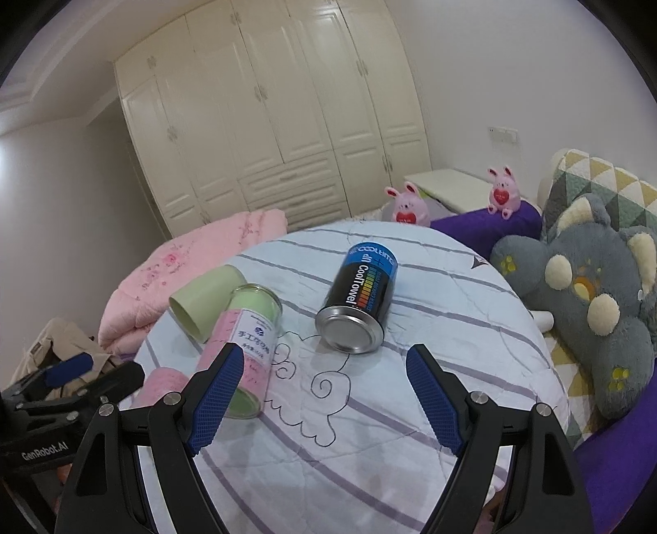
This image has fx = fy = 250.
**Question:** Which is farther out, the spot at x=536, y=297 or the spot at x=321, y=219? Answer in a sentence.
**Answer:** Comparing the spot at x=536, y=297 with the spot at x=321, y=219, the object at greater depth is the spot at x=321, y=219.

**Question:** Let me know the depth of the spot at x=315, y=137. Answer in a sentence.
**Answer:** Along the camera's viewing axis, the spot at x=315, y=137 is 67.3 inches out.

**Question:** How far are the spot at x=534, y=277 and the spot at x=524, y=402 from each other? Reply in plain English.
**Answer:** Straight-line distance, the spot at x=534, y=277 to the spot at x=524, y=402: 22.5 inches.

